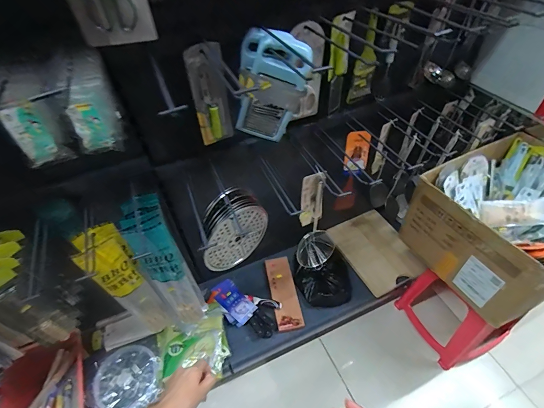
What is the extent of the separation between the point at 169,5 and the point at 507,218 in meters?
1.141

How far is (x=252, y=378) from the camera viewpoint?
1311mm

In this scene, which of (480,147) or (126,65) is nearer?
(126,65)

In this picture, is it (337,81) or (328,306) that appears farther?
(328,306)

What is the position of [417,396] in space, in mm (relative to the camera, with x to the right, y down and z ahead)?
(569, 756, 1224)

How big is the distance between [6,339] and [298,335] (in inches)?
36.21

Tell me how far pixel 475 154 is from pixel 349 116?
17.15 inches

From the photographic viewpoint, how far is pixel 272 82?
0.736 meters

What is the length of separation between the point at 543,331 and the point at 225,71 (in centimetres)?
158.3

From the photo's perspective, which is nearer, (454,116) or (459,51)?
(459,51)

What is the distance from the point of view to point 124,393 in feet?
3.624

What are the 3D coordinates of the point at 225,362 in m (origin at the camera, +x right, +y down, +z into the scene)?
(-0.172, 0.589, 1.158)

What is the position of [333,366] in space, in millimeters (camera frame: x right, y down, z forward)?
(262, 688, 1318)

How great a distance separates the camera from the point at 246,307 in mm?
1280

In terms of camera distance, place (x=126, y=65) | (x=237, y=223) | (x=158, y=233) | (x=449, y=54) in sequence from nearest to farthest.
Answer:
(x=126, y=65), (x=158, y=233), (x=237, y=223), (x=449, y=54)

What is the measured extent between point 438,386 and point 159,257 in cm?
119.0

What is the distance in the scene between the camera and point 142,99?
0.768m

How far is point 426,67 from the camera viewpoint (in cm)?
101.9

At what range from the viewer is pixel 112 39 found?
55.8cm

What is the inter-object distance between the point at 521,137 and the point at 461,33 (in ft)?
1.356

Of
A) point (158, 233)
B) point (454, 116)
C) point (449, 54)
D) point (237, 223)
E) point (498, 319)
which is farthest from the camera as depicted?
point (454, 116)

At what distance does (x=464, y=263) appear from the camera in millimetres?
918

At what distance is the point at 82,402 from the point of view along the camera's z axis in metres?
1.092
